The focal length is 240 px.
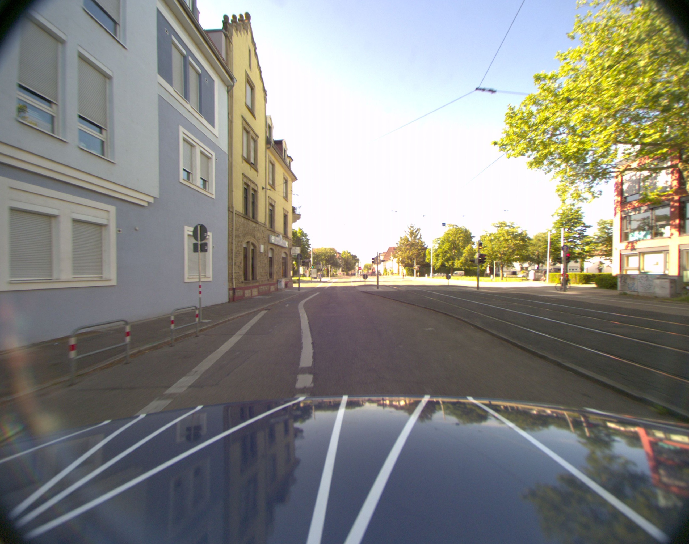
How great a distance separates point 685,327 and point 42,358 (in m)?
15.8

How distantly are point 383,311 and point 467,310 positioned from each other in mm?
3265

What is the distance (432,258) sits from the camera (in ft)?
189

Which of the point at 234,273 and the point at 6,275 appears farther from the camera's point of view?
the point at 234,273

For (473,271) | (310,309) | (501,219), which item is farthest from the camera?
(473,271)

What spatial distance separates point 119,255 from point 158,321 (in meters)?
2.51

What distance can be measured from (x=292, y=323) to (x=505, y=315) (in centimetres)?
742

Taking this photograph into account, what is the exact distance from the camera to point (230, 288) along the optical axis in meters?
13.1

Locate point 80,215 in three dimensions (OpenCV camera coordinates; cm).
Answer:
(-673, -149, 615)

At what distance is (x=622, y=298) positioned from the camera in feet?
49.9

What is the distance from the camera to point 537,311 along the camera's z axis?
377 inches

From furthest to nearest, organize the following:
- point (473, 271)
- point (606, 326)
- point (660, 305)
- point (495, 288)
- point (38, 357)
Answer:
point (473, 271) > point (495, 288) > point (660, 305) > point (606, 326) > point (38, 357)

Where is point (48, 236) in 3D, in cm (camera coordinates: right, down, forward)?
(-691, -89, 562)

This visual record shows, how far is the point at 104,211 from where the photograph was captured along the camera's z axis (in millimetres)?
6676

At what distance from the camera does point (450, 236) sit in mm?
62396

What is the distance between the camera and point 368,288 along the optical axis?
73.7 feet

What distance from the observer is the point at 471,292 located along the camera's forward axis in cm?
1844

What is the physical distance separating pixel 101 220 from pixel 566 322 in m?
13.8

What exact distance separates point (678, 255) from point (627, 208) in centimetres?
510

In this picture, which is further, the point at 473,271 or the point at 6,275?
the point at 473,271

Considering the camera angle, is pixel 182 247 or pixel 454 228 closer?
pixel 182 247

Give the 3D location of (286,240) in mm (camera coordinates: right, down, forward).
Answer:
(-5588, -3249, 22947)

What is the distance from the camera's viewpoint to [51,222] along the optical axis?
558cm
